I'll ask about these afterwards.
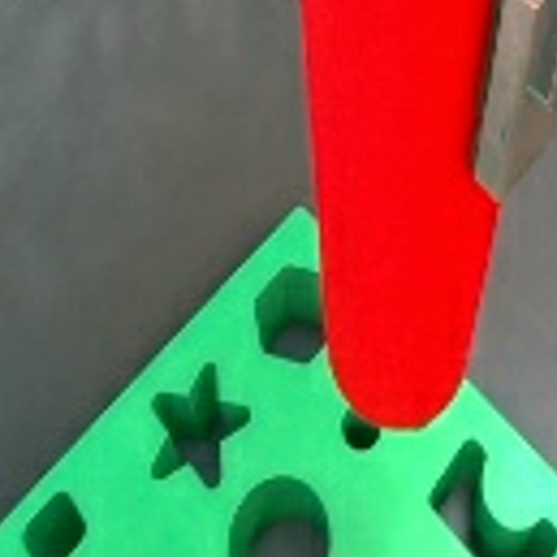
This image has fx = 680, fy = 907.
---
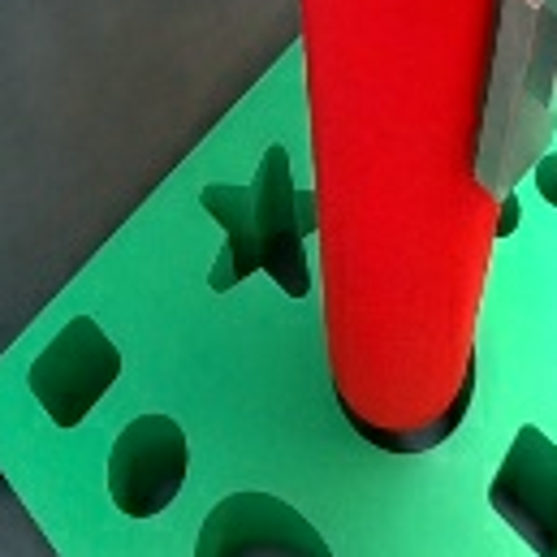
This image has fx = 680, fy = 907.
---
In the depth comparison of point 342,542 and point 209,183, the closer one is point 342,542.
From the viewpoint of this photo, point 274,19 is 13.2 inches away.
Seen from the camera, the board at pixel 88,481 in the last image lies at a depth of 9.4 inches.
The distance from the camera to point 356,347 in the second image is 7.9 inches.
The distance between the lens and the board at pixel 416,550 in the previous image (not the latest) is 13.7 inches.
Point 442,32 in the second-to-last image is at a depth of 5.1 inches.
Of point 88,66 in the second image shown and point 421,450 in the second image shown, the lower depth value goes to point 421,450 in the second image shown.
